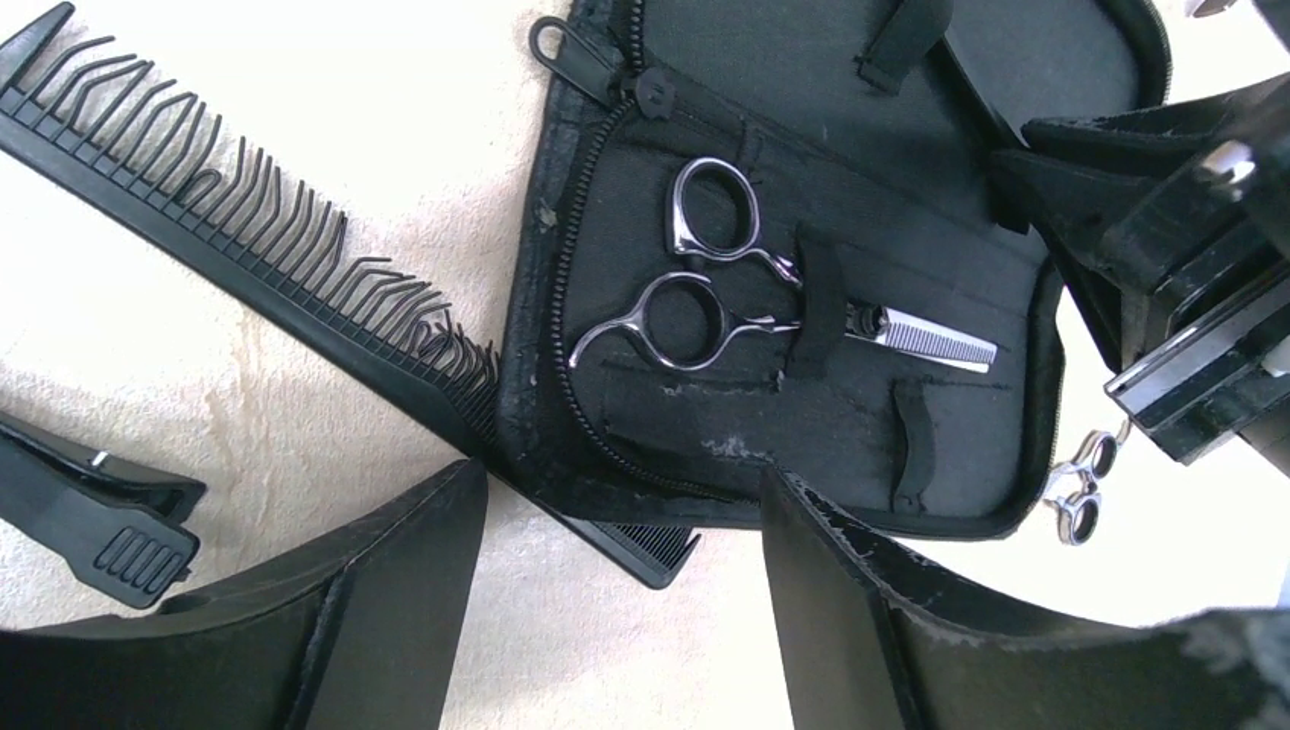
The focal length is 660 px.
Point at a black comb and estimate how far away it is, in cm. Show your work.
Position in the image: (248, 227)
Edge pixels: (230, 293), (307, 187)
Size in the image = √((307 - 230)² + (293 - 187)²) = 131 px
Real size ≈ 2.4 cm
Distance from the camera = focal length · real size / size in the image = 660 · 2.4 / 131 = 12.1 cm
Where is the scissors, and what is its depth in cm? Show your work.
Position in the image: (1077, 505)
Edge pixels: (1059, 536), (1097, 430)
Size in the image = √((1097 - 1059)² + (536 - 430)²) = 113 px
Real size ≈ 5.4 cm
Distance from the camera = focal length · real size / size in the image = 660 · 5.4 / 113 = 31.5 cm
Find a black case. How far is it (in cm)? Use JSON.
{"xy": [638, 444], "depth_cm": 16.5}
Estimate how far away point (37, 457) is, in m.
0.098
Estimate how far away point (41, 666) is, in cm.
4.3
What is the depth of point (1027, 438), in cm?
25.5
